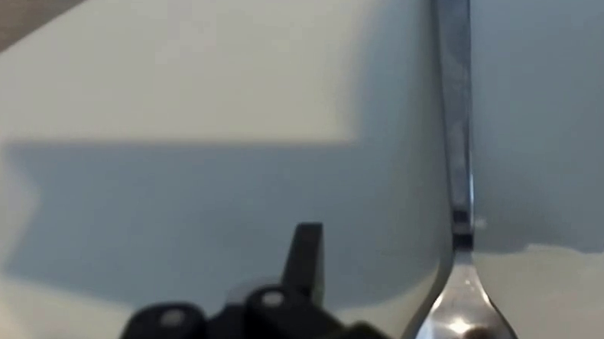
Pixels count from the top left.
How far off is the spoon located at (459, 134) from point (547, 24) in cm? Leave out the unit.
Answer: 4.7
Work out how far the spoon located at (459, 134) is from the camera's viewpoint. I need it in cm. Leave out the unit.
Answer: 17.4
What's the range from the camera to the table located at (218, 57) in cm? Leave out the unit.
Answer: 18.4
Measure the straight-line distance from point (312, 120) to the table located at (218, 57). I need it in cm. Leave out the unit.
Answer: 3.6
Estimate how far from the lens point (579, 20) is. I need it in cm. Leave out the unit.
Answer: 17.6
